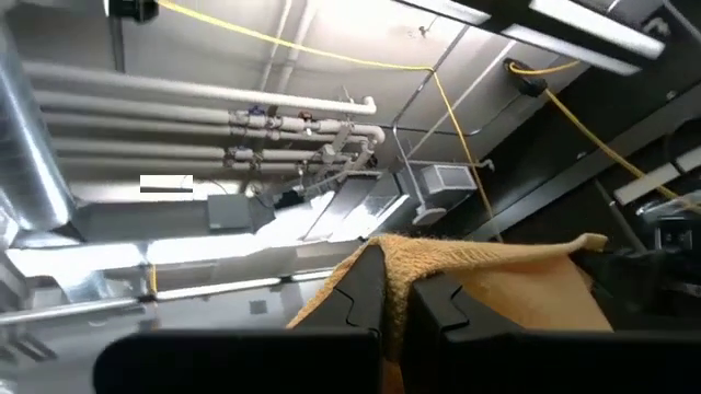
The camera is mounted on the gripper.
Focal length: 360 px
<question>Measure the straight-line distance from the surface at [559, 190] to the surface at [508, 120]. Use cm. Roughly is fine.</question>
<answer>85 cm</answer>
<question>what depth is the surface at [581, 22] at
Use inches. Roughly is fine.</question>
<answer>65 in</answer>
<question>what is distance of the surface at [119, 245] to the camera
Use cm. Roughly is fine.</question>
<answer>242 cm</answer>
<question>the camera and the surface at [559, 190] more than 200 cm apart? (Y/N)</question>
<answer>Y</answer>
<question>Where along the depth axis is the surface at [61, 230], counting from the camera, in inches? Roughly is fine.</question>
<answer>91 in</answer>
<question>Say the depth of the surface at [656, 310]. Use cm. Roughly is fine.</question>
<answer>37 cm</answer>
